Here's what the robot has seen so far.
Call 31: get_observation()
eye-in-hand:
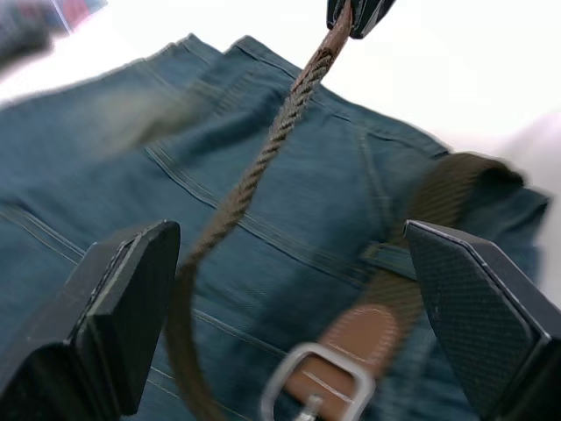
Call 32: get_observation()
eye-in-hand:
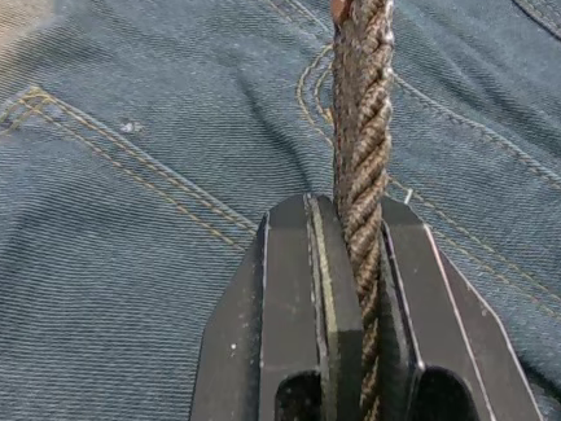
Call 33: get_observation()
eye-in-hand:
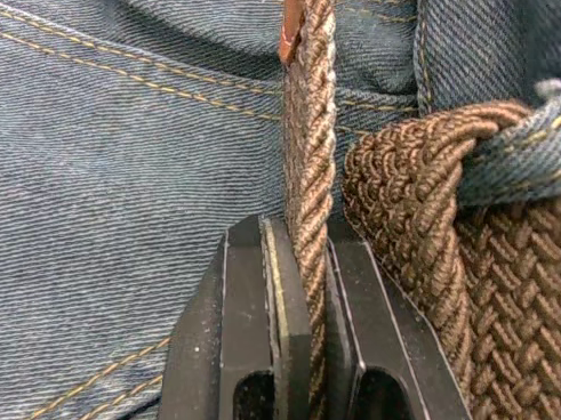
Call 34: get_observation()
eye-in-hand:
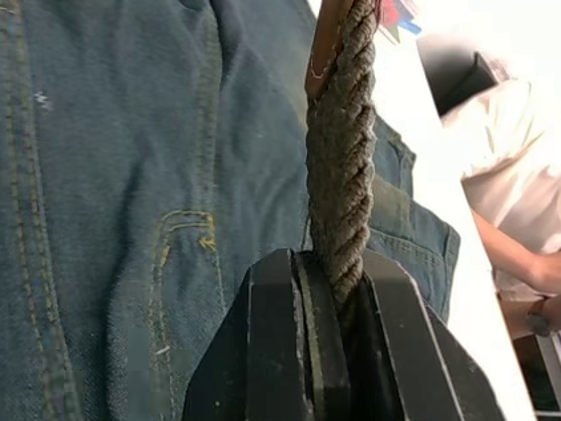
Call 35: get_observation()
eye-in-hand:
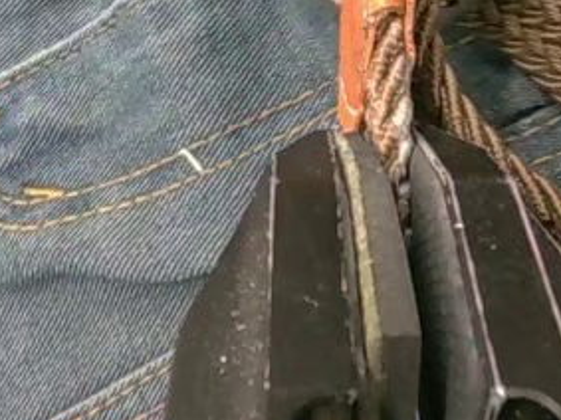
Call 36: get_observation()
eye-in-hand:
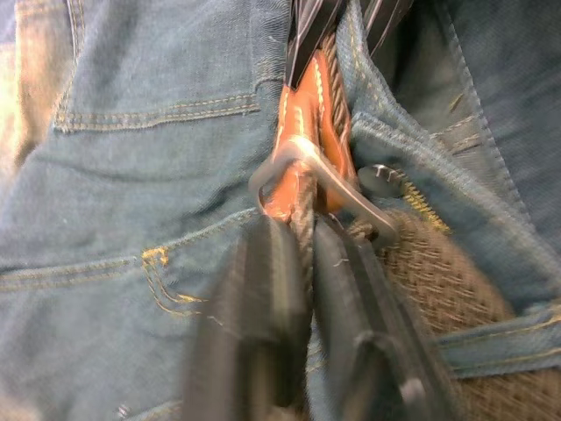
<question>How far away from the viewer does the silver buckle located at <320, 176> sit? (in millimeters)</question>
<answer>around 96 millimetres</answer>
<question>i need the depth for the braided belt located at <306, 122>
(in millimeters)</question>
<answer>around 103 millimetres</answer>
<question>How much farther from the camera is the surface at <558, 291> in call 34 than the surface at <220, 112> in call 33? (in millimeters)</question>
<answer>721 millimetres</answer>
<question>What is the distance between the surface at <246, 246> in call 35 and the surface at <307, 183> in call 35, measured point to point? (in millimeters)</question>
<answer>around 10 millimetres</answer>
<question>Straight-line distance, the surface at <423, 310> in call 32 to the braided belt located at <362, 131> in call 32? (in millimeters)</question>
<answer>around 25 millimetres</answer>
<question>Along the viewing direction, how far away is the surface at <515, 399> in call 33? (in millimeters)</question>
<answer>around 69 millimetres</answer>
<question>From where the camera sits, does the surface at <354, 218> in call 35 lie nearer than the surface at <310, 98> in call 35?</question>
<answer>yes</answer>
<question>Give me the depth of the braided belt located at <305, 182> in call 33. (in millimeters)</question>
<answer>around 69 millimetres</answer>
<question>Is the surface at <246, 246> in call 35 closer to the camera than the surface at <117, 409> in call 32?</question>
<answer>yes</answer>
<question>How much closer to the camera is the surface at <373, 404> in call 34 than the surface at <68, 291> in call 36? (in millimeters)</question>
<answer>134 millimetres</answer>
